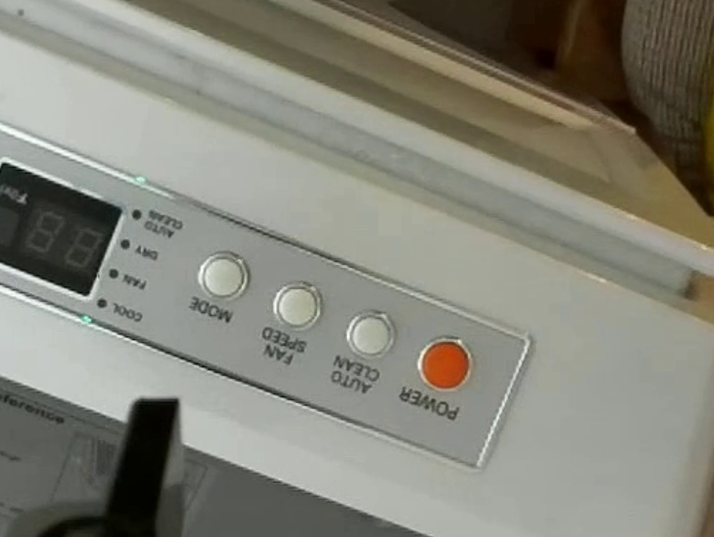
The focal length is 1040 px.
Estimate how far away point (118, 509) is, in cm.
12.7
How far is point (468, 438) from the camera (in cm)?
35.1
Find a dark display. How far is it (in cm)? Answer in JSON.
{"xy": [46, 225], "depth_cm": 33.1}
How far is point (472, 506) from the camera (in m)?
0.353
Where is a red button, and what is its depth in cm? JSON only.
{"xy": [444, 365], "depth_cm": 34.5}
